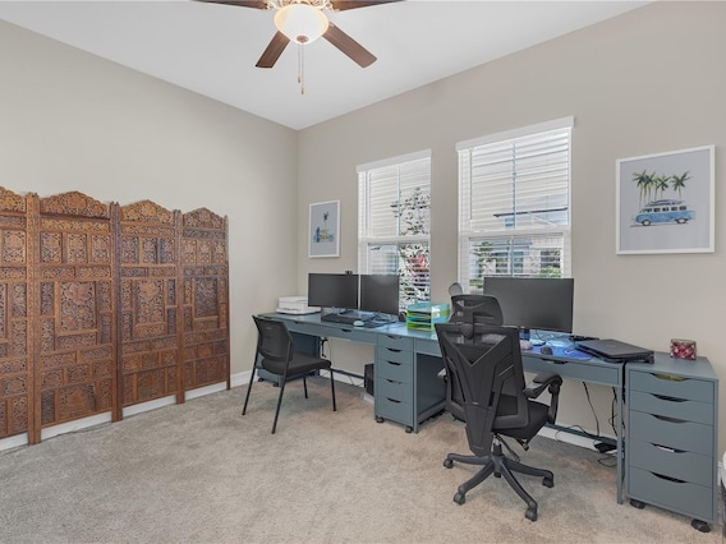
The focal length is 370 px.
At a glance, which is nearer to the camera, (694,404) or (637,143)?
(694,404)

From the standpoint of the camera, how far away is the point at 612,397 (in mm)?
2603

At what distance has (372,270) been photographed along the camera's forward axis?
418 centimetres

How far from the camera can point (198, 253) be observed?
150 inches

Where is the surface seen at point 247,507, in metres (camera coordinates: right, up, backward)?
(-0.64, -1.32, -2.06)

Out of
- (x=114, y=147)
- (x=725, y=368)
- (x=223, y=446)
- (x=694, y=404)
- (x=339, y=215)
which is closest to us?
(x=694, y=404)

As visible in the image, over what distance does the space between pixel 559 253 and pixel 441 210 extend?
1.11 m

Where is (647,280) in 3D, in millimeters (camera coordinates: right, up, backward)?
(1938, -56, -2468)

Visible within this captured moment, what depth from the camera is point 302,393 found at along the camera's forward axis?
3.83m

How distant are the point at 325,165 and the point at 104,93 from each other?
2228 millimetres

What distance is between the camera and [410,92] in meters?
3.73

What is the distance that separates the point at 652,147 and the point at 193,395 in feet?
14.5

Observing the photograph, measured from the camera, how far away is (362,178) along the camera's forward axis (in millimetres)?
4196

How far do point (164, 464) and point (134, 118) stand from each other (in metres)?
2.96

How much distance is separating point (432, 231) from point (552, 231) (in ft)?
3.53

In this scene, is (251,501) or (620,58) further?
(620,58)

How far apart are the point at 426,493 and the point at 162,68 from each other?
13.2 ft

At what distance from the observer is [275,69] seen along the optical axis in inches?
132

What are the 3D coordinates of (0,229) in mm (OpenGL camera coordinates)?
(-2602, 308, -2685)

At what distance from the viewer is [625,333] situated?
255cm

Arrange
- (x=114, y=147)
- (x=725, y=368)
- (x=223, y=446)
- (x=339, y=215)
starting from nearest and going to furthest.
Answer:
(x=725, y=368), (x=223, y=446), (x=114, y=147), (x=339, y=215)

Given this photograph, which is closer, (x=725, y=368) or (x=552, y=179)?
(x=725, y=368)

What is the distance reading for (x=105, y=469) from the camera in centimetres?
245
